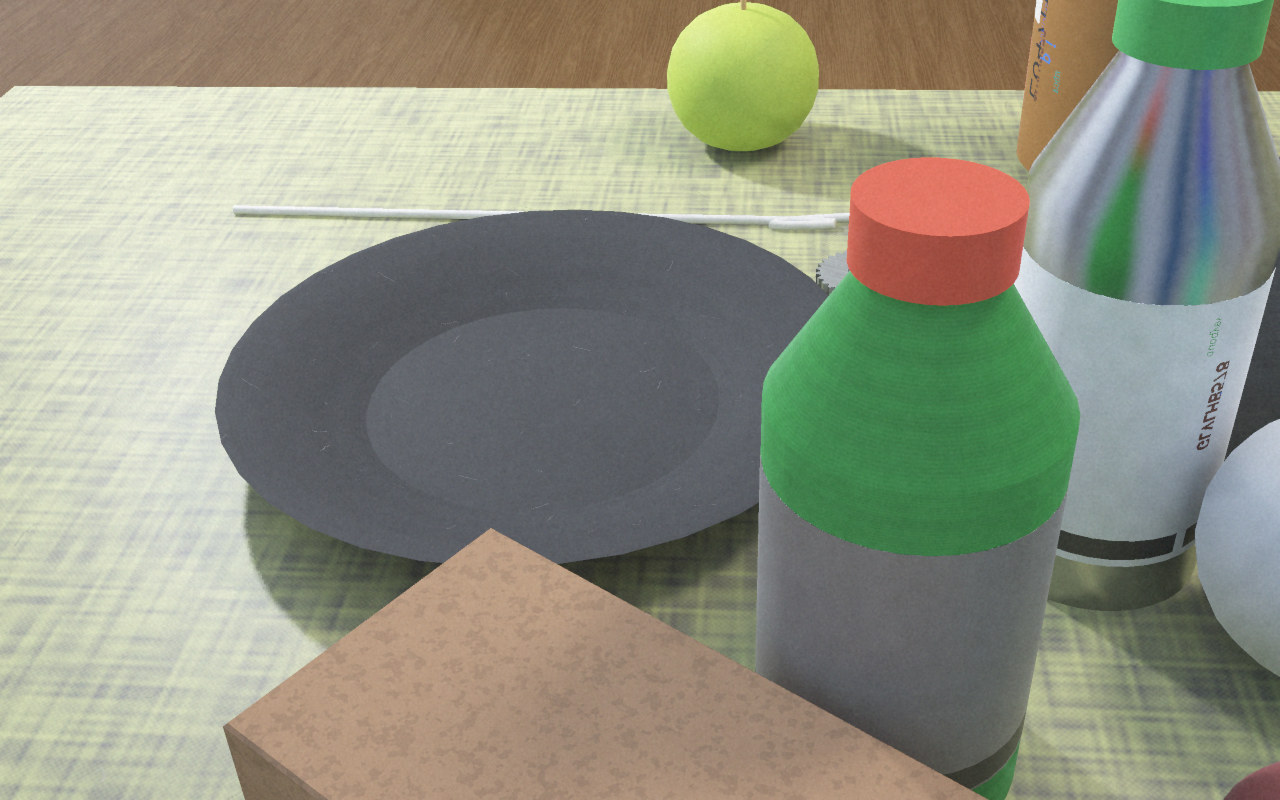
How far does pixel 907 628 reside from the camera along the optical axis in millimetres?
250

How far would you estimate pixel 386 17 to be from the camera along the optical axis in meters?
2.930

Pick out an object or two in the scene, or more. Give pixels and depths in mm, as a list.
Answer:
- plate [517,385]: 428 mm

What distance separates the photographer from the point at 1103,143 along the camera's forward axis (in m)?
0.289

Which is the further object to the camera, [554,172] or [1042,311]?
[554,172]

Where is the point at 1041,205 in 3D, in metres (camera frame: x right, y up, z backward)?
(0.089, 0.043, -0.302)

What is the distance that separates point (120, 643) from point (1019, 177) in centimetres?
38.0

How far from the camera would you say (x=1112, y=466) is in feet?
1.043

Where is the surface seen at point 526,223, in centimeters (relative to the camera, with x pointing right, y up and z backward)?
(-4.1, 6.3, -48.6)

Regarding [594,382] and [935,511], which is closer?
[935,511]

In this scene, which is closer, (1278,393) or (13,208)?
(1278,393)

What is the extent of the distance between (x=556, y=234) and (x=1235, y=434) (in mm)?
232

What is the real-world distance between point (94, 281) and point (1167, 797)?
39.9cm

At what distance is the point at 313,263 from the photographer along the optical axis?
0.507 metres

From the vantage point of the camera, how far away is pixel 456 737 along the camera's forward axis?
256 mm

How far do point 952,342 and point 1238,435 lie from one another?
190 millimetres

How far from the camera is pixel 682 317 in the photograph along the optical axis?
17.85 inches

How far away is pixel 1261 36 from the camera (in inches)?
10.88
